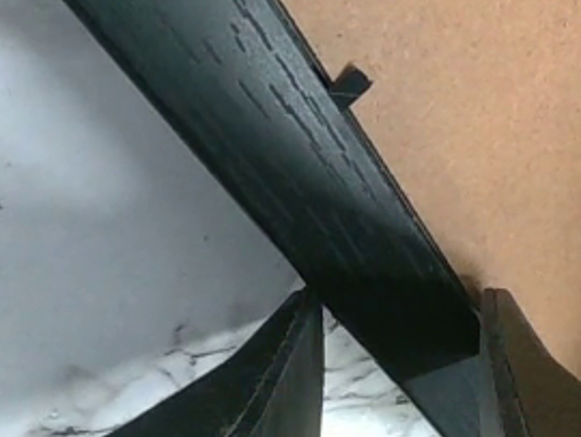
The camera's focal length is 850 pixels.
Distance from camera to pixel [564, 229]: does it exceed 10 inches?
No
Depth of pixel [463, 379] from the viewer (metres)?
0.155
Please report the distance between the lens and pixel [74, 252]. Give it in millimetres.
135
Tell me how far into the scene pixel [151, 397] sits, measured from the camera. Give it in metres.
0.155
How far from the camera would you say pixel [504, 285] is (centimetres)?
15.5
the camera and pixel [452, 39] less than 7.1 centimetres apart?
No
